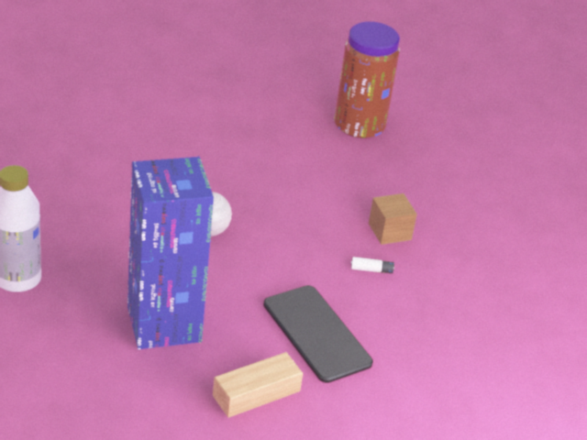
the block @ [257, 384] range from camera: 1.35m
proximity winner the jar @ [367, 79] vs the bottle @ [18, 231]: the bottle
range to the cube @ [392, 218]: 1.57m
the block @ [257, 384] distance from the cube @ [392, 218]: 0.32m
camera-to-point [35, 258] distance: 1.44m
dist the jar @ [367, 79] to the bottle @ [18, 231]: 0.53m
